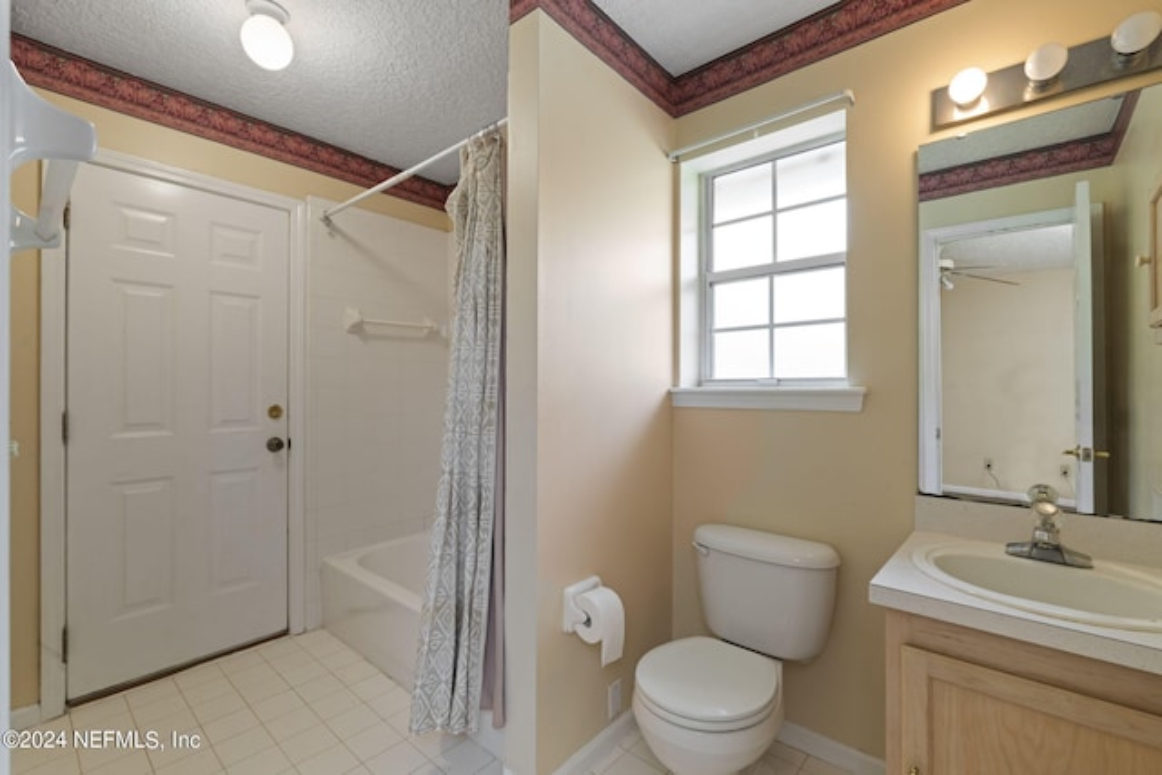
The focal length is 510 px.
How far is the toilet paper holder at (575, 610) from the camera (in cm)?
152.5
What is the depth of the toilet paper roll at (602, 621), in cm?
151.0
